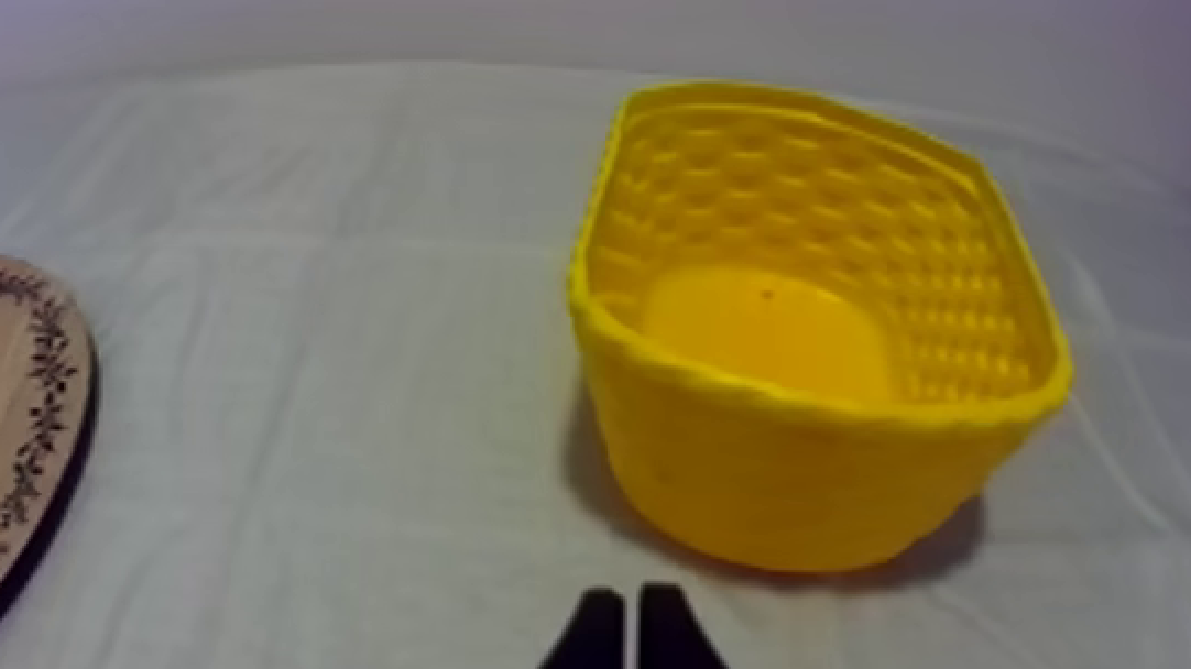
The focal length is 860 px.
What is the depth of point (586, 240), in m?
0.272
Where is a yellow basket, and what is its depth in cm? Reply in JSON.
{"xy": [828, 364], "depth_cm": 40.4}
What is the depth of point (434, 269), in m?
0.410
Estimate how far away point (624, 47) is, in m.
0.593
